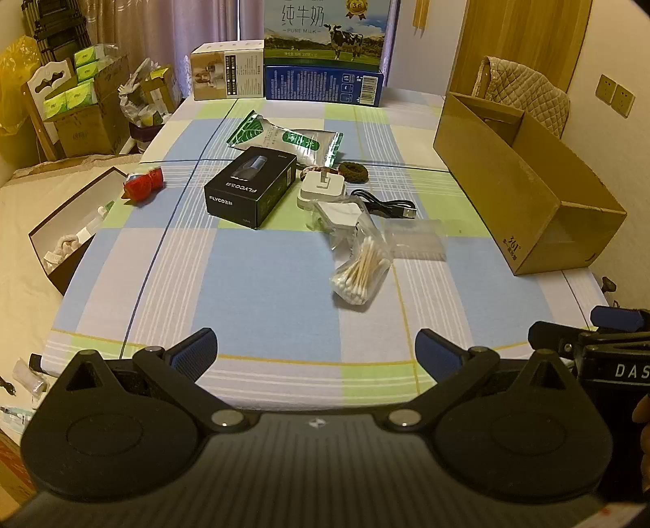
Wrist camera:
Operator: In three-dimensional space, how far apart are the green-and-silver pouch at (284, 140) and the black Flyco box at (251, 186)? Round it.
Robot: 6 in
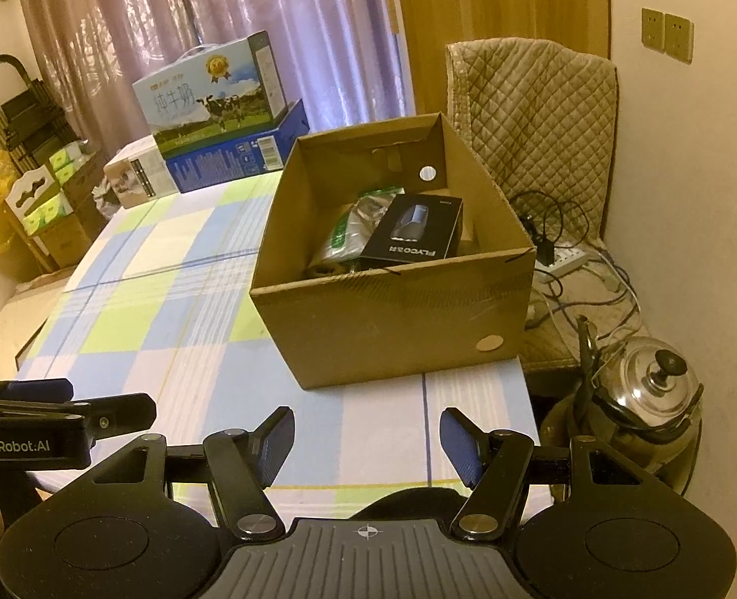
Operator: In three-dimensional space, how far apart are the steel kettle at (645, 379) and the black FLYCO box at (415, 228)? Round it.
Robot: 16 in
